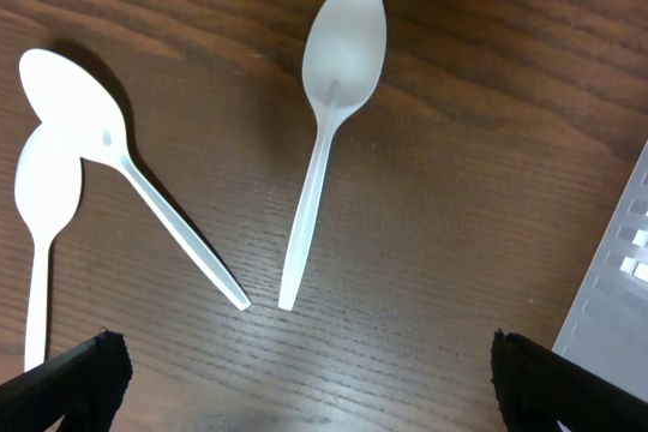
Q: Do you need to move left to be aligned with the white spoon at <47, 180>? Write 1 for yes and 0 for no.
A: 1
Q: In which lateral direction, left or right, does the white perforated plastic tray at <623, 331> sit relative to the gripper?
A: right
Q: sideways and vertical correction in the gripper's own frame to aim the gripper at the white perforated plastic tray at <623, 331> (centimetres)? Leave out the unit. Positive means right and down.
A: [15, 5]
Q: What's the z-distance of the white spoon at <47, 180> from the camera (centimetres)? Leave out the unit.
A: 21
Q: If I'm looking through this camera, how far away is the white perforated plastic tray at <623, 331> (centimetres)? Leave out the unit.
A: 18
